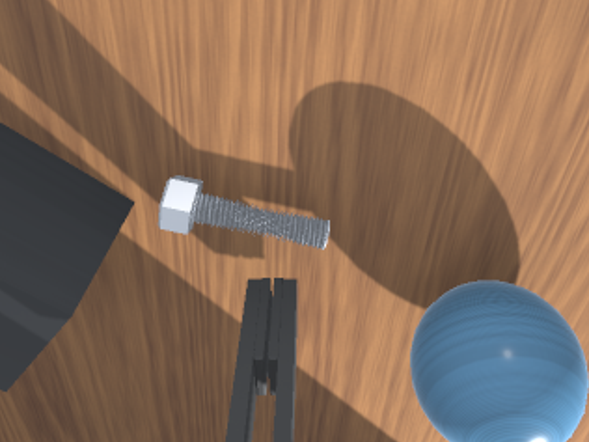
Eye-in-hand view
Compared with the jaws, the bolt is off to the left.
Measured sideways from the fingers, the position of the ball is five centimetres right.
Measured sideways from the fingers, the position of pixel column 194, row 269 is two centimetres left.
